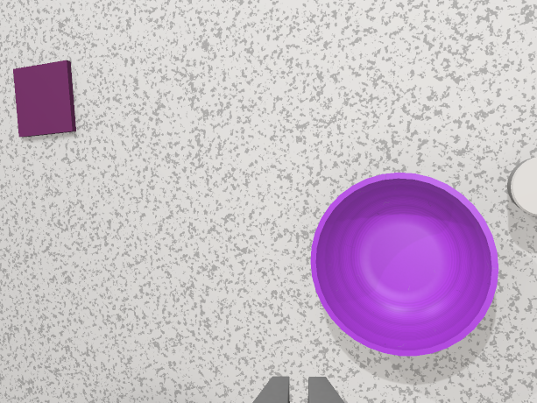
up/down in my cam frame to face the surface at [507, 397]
Down.

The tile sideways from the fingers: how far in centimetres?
17.8 cm to the left.

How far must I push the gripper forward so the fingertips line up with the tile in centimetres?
27.3 cm.

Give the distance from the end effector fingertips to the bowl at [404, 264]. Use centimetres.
18.7 cm.

